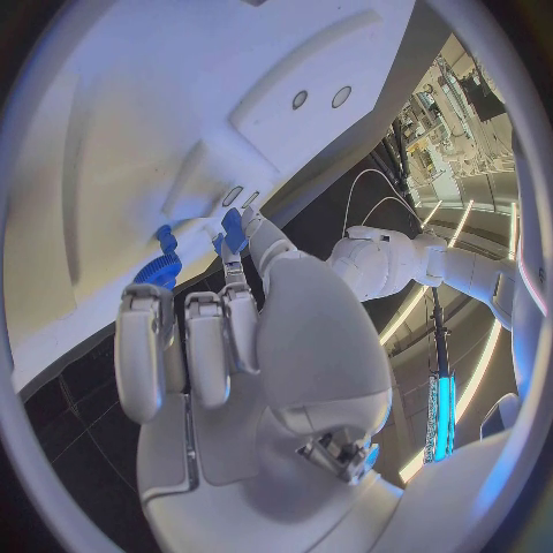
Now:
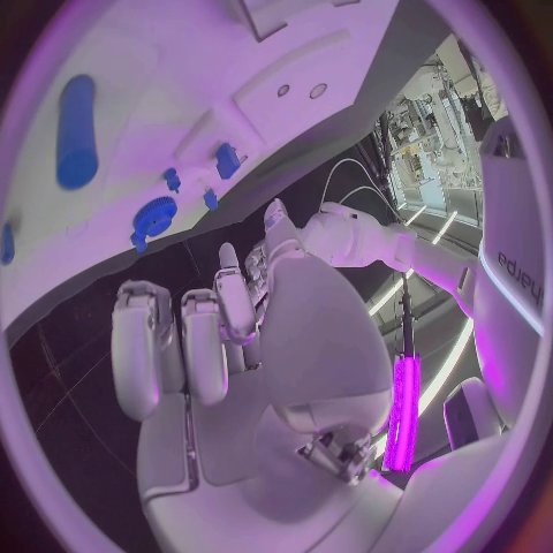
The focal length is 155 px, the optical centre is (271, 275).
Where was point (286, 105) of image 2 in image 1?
[303, 120]
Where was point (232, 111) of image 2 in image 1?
[231, 138]
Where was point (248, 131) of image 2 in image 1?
[256, 162]
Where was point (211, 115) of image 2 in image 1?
[201, 150]
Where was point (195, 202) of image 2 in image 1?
[202, 250]
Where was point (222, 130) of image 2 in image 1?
[222, 167]
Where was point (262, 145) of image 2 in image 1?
[275, 175]
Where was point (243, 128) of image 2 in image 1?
[250, 159]
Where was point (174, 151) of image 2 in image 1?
[161, 206]
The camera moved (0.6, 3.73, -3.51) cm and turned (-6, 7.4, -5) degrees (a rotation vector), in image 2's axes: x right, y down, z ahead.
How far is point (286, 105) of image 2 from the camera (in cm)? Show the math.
Same point in image 1: (303, 120)
Lens distortion: too large to triangulate
Depth by eye ≈ 12.7 cm
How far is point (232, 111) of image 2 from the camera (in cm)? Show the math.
Same point in image 1: (231, 138)
Lens distortion: too large to triangulate
Depth by eye ≈ 10.7 cm
